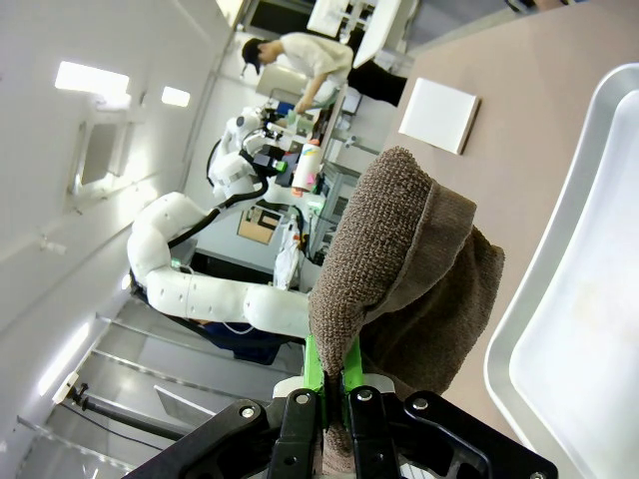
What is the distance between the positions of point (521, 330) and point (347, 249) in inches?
11.59

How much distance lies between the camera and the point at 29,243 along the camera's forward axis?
1.86 meters

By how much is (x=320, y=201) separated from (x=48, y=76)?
1908 mm

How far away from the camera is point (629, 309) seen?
214 millimetres

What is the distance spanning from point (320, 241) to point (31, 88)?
6.666 feet

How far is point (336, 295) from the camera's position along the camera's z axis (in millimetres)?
122

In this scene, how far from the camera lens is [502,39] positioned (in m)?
0.49

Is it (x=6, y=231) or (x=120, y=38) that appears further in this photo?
(x=120, y=38)

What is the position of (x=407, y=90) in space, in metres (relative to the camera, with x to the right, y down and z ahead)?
(0.246, -0.436, 0.933)

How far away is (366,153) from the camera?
3.11 metres

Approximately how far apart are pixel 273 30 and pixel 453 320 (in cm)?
562.8

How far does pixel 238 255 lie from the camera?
17.659 ft

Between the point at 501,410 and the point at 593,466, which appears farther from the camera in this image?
the point at 501,410

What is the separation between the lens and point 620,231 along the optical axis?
24.1 centimetres

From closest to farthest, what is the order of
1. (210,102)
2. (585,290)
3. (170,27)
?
1. (585,290)
2. (170,27)
3. (210,102)

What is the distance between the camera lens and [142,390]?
3.02 meters

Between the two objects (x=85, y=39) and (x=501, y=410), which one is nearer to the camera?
(x=501, y=410)

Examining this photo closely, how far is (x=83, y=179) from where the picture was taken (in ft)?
7.90

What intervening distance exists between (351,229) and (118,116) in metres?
3.25

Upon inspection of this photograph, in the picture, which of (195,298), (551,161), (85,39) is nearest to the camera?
(551,161)

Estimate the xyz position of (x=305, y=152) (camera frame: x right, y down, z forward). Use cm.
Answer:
(-3.3, -21.5, 81.1)

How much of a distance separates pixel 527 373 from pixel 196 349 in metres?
4.01

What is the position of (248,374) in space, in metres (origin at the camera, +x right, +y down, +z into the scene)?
(-0.794, 1.423, 3.844)
